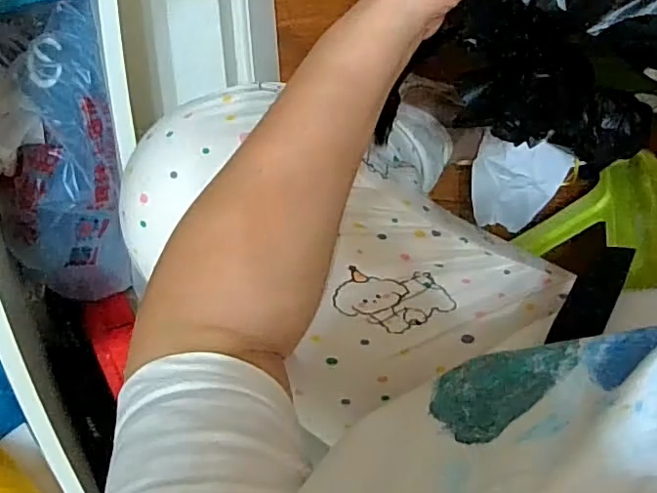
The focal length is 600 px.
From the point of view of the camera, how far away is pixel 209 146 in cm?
34.8

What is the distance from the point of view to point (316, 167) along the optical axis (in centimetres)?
29.3

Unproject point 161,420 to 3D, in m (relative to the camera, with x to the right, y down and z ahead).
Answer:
(-0.074, 0.078, 0.251)

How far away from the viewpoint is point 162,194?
34.8 centimetres

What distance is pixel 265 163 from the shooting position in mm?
291

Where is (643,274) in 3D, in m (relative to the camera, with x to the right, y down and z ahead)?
(0.281, 0.031, 0.489)

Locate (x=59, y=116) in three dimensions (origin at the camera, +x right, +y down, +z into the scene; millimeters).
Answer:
(-250, -113, 506)

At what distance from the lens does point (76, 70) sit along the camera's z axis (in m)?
0.500

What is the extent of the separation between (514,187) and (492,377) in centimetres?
46.2

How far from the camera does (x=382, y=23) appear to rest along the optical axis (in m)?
0.279

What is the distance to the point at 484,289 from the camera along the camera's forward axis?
1.309ft

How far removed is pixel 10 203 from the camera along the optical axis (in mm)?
516

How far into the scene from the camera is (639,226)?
1.754ft
